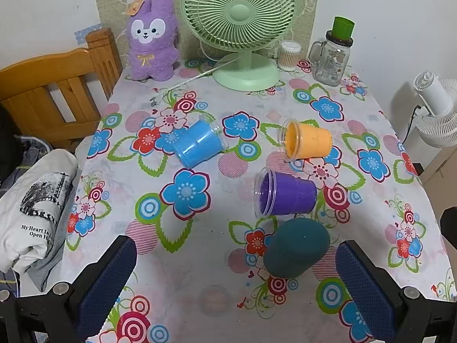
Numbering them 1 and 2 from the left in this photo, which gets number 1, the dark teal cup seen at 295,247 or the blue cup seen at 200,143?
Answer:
the blue cup
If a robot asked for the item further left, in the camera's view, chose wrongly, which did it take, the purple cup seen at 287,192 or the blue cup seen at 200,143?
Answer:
the purple cup
